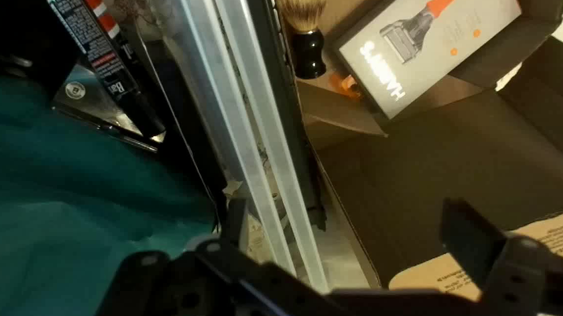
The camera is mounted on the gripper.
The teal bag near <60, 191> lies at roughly 0.207 m from the camera.
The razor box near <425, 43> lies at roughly 0.416 m from the camera.
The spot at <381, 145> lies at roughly 0.462 m from the camera.
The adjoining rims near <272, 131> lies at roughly 0.179 m from the camera.
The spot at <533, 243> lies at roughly 0.114 m from the camera.
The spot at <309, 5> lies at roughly 0.365 m from the camera.
